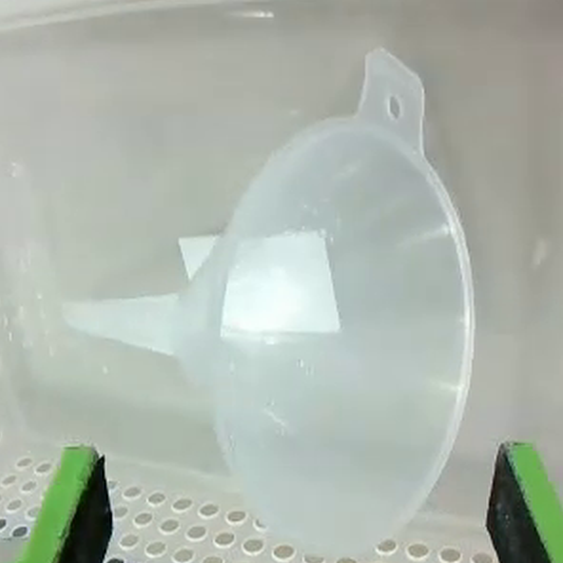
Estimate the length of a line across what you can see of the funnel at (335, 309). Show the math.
Actual size ≈ 11.2 cm
Edge pixels: (240, 196), (451, 448)
Size in pixels = √((451 − 240)² + (448 − 196)²) = 329 px
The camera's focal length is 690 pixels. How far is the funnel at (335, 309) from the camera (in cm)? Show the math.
Depth = focal length × actual size ÷ size in pixels = 690 × 11.2 ÷ 329 = 23.5 cm
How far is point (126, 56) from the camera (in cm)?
21.0
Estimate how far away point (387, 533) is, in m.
0.252
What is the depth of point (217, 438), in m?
0.267
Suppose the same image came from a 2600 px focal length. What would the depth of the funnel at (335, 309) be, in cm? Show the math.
Depth = focal length × actual size ÷ size in pixels = 2600 × 11.2 ÷ 329 = 88.5 cm
